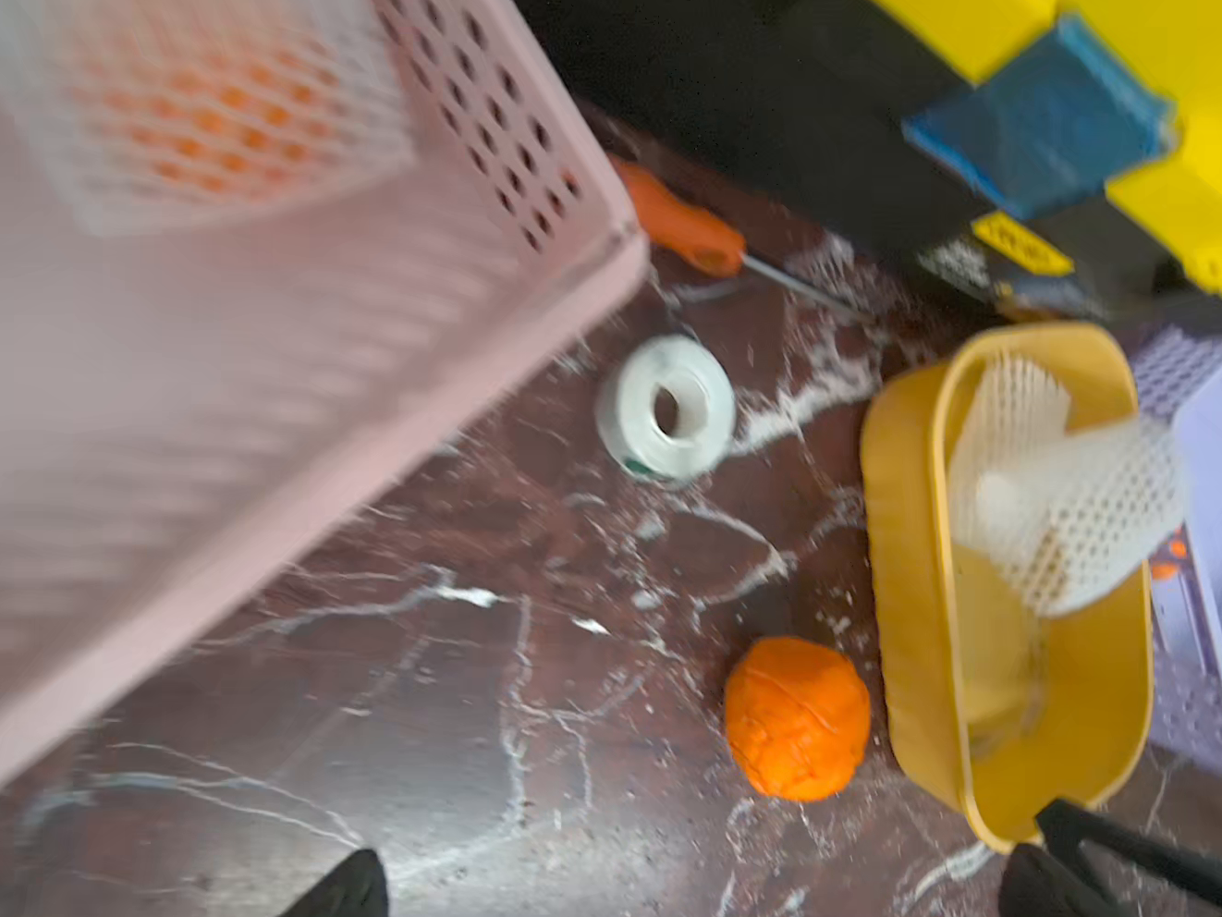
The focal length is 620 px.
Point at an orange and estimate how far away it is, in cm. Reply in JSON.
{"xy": [796, 693], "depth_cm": 26.4}
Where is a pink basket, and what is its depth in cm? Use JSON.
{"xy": [112, 420], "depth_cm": 19.5}
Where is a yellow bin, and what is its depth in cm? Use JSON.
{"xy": [949, 647], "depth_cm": 28.8}
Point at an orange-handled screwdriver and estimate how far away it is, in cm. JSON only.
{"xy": [690, 231], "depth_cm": 26.6}
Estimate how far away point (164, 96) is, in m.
0.162
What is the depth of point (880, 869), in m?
0.362
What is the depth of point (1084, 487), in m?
0.310
